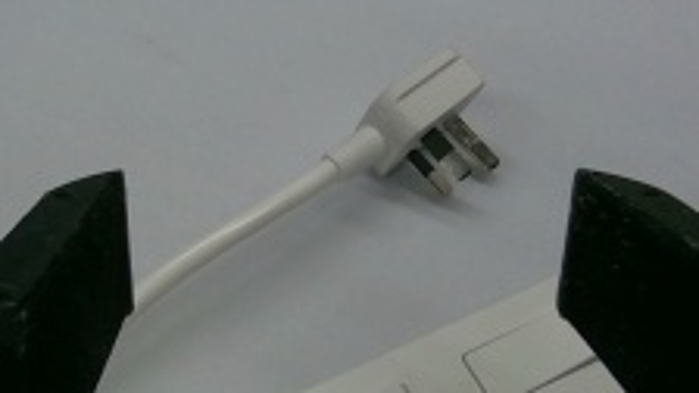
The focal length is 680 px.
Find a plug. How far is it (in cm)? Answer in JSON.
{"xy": [413, 113], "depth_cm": 19.4}
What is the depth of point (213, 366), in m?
0.186
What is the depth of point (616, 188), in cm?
9.2
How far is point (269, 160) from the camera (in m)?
0.235
